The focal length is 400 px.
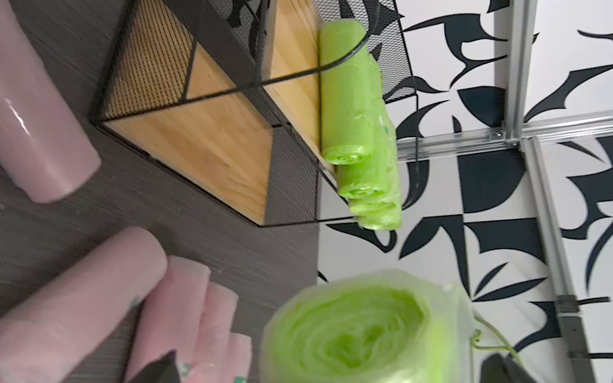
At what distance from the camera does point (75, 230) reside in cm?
32.2

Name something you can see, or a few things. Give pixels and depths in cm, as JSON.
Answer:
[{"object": "pink rolls", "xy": [60, 328], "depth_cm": 26.1}]

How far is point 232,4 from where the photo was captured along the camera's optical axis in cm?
57.2

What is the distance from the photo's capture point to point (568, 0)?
0.54 metres

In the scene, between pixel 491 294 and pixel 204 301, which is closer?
pixel 204 301

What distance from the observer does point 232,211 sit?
1.779 feet

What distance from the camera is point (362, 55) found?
0.40 metres

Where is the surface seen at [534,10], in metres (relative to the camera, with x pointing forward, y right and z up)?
(0.529, 0.322, 0.240)

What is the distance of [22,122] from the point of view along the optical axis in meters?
0.25

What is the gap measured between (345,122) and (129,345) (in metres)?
0.27

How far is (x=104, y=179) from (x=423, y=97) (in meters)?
0.61

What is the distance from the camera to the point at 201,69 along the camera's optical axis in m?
0.47

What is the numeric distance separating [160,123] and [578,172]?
0.78 m

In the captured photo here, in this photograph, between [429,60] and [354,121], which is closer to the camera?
[354,121]

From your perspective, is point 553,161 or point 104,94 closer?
point 104,94

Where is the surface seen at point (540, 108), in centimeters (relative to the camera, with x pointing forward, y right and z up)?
(76.4, 47.1, 15.8)

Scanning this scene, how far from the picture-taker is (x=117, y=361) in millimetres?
355

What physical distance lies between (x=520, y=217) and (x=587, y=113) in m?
0.24
